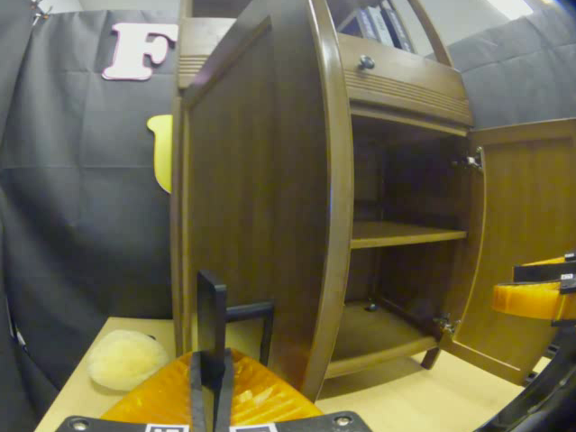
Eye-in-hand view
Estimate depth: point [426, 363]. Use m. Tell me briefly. Roughly 0.522 m from the viewpoint.
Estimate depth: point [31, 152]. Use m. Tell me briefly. Roughly 0.569 m from the viewpoint.
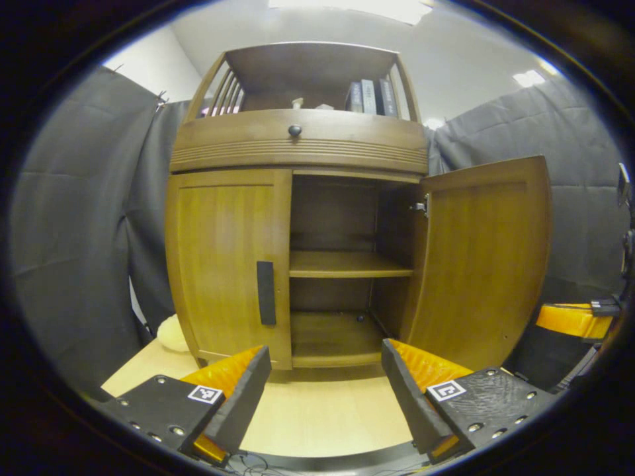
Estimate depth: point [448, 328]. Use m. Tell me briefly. Roughly 0.291 m from the viewpoint.
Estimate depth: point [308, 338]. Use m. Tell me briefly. Roughly 0.596 m from the viewpoint.
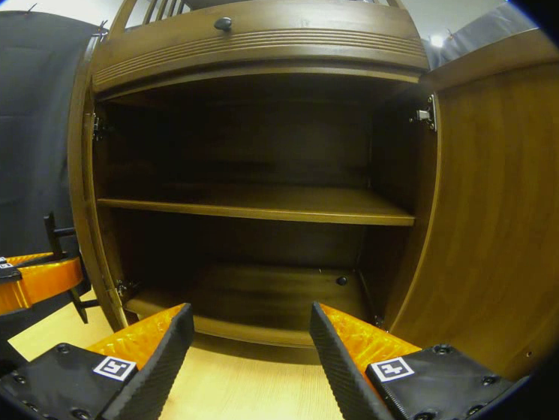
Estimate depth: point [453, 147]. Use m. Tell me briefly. Roughly 0.204 m from the viewpoint.
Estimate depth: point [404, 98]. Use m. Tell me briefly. Roughly 0.319 m from the viewpoint.
